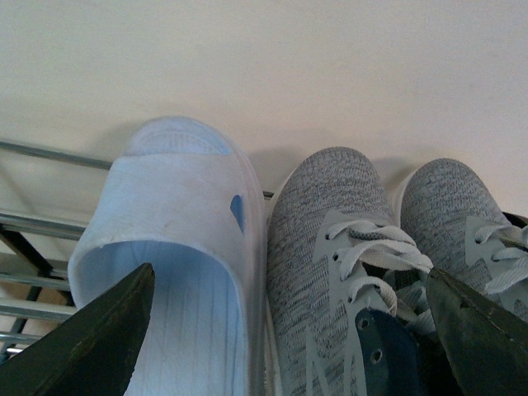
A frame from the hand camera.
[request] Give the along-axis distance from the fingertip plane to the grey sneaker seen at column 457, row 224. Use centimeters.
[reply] The grey sneaker seen at column 457, row 224 is 9.8 centimeters ahead.
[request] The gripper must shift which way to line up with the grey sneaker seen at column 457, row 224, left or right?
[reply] Right!
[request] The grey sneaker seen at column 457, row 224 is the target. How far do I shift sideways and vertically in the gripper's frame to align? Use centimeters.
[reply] Move 11.6 centimeters right and 4.8 centimeters down.
